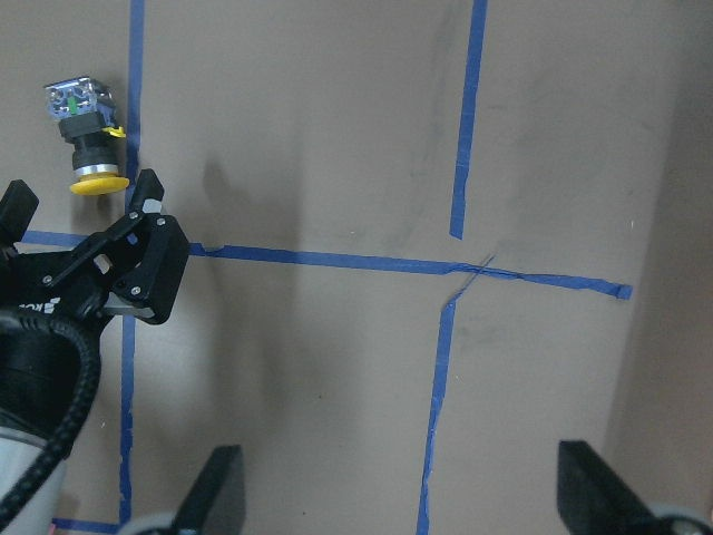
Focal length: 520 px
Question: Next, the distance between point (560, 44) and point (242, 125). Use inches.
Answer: 9

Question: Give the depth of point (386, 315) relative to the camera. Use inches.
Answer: 16

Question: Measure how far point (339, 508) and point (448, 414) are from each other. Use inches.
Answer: 5

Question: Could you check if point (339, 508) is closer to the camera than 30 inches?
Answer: yes

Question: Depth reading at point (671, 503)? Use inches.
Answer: 16

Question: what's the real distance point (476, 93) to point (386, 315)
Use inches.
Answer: 7

